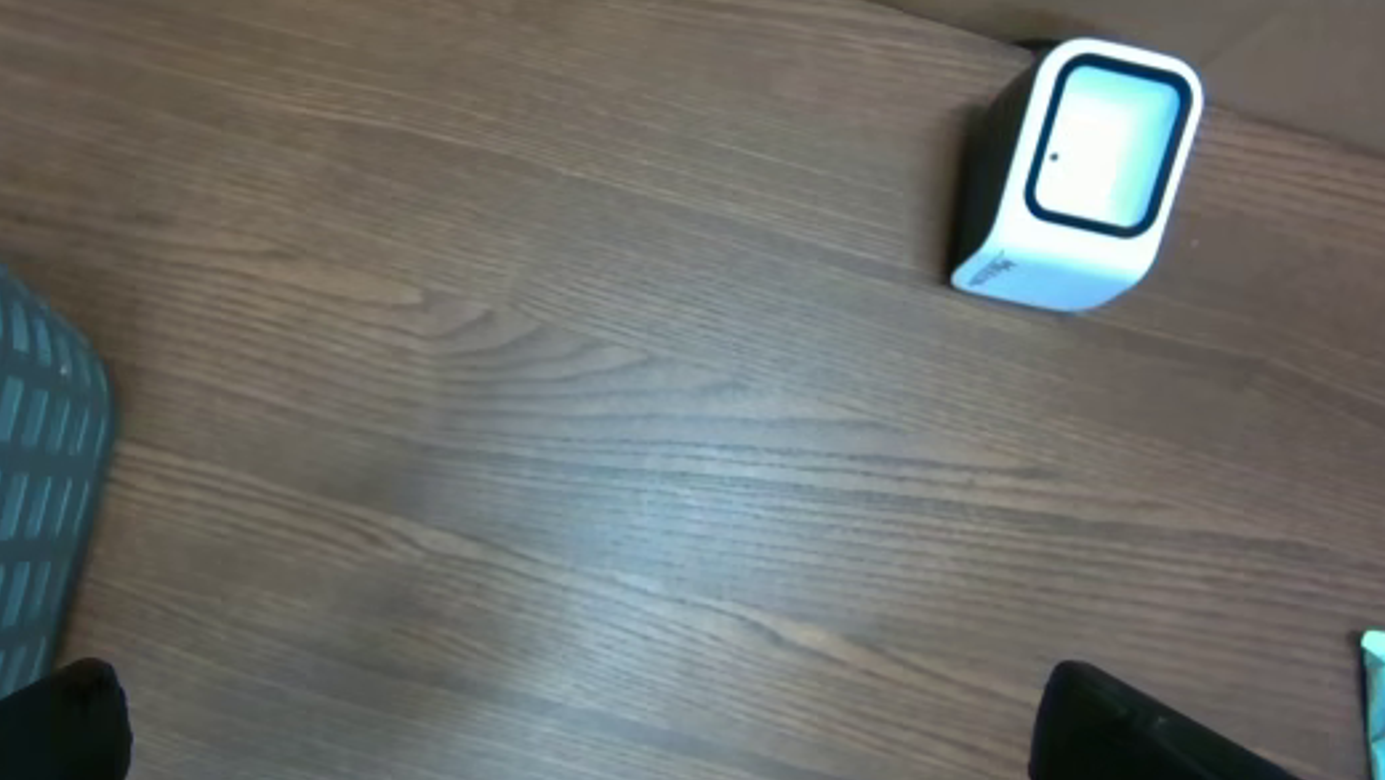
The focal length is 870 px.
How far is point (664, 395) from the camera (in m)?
0.480
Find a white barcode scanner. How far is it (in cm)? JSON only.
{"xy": [1085, 131], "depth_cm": 43.8}
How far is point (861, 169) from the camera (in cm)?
51.0
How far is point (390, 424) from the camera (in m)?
0.465
